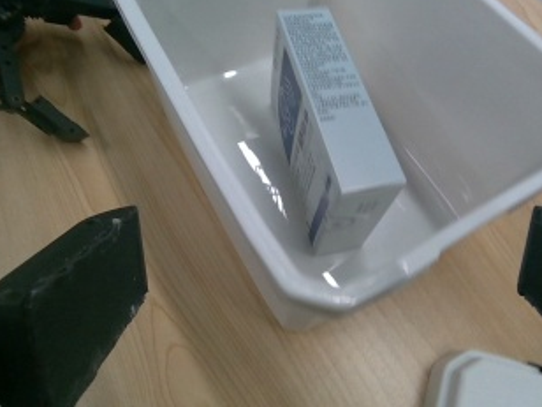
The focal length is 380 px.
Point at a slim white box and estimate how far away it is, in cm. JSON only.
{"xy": [345, 168], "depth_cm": 19.2}
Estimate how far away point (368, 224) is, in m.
0.229
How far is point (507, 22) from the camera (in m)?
0.209
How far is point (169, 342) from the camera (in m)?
0.230
